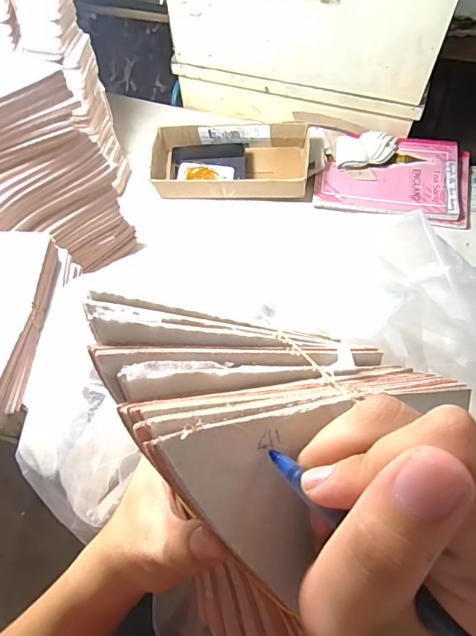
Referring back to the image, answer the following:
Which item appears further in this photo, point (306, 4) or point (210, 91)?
point (210, 91)

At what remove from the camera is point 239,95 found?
859 mm

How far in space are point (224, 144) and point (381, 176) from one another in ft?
0.965

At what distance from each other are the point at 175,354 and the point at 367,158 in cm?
72.9

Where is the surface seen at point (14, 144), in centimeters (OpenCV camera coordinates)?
(-24.6, -19.1, 47.9)

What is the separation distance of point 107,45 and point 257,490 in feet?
4.690

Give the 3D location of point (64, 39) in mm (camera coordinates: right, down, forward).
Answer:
(-230, -369, 576)

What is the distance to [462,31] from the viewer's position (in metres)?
0.787

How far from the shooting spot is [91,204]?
0.609 m

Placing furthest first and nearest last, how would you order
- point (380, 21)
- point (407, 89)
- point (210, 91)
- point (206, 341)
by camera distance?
point (210, 91) → point (407, 89) → point (380, 21) → point (206, 341)

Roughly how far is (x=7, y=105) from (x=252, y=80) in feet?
1.675

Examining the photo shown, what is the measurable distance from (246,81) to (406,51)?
0.286m

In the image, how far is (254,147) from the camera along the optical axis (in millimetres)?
812

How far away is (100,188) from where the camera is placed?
598 millimetres

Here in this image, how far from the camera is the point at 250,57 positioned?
78.6 cm

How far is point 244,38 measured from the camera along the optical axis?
0.761 m

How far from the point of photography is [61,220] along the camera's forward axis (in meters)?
0.591

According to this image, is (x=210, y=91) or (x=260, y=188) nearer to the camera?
(x=260, y=188)

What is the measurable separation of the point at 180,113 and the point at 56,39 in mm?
379

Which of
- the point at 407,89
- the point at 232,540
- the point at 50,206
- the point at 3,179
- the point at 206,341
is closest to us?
the point at 232,540

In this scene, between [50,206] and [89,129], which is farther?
[89,129]

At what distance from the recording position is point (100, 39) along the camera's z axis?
1222 millimetres

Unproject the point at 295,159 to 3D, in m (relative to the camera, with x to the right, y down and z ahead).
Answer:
(0.108, -0.296, 0.814)
